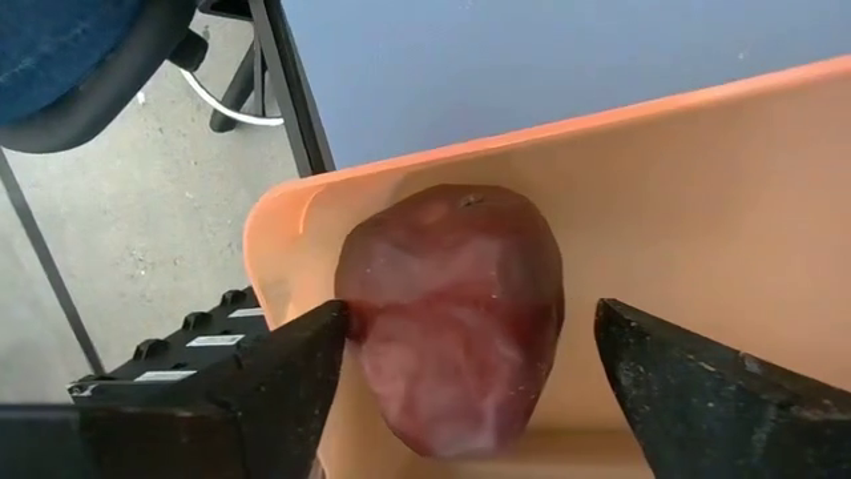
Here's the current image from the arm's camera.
In the tool frame, the up-or-down offset from the tool line to the orange tray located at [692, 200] is 21 millimetres up.
Looking down the gripper's axis, the fingertips are behind the orange tray by 34 millimetres.
For the fingers to line up with the red apple, the hand should shift 5 millimetres to the left.
The photo places the red apple at a depth of 91 millimetres.
